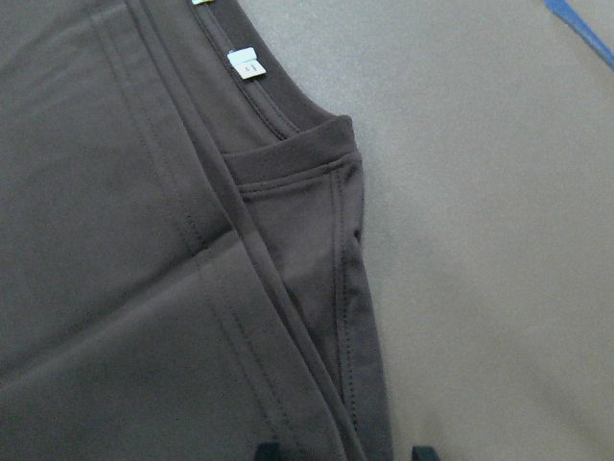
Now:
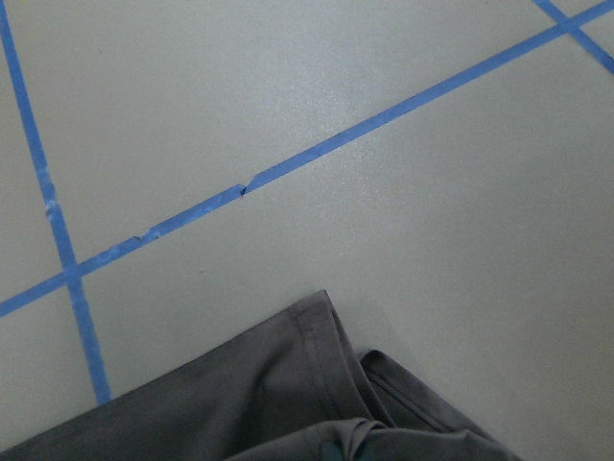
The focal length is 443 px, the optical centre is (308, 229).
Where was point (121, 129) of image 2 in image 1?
out of view
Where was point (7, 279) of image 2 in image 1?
out of view
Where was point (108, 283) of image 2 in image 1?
out of view
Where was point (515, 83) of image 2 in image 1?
out of view
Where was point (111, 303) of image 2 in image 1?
out of view
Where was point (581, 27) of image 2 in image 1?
out of view
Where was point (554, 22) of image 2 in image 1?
out of view
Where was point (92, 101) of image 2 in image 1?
out of view
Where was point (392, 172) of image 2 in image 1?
out of view
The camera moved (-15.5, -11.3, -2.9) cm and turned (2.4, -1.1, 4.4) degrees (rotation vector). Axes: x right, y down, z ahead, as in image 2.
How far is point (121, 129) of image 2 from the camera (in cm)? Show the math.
In image 1: out of view, so can't triangulate
Depth by eye ≈ 34.0 cm
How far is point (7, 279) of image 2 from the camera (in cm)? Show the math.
In image 1: out of view, so can't triangulate
Depth by eye ≈ 30.0 cm
